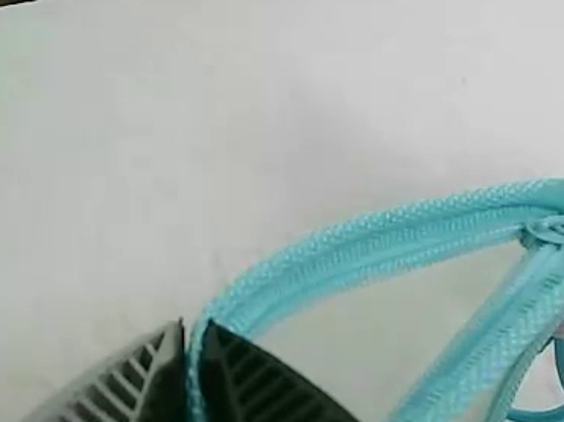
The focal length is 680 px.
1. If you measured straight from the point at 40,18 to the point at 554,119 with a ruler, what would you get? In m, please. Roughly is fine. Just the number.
0.32
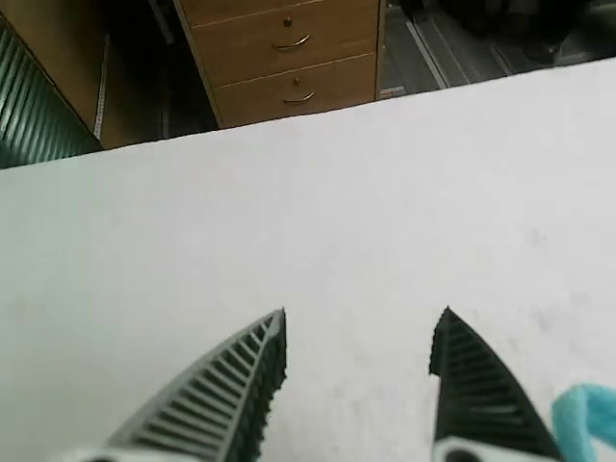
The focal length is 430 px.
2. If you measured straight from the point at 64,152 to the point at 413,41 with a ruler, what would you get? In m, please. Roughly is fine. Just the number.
1.28
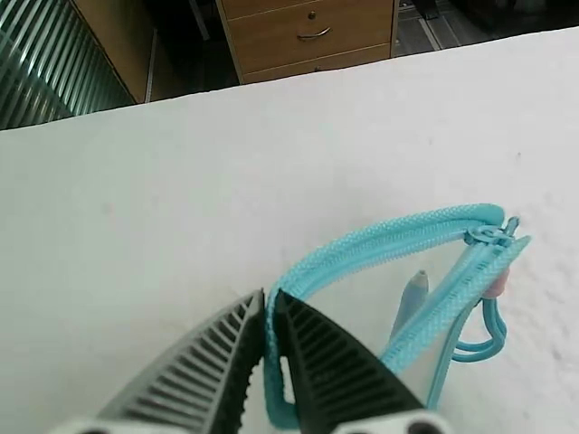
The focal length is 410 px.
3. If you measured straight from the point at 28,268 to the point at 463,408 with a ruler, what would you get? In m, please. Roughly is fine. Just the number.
0.38
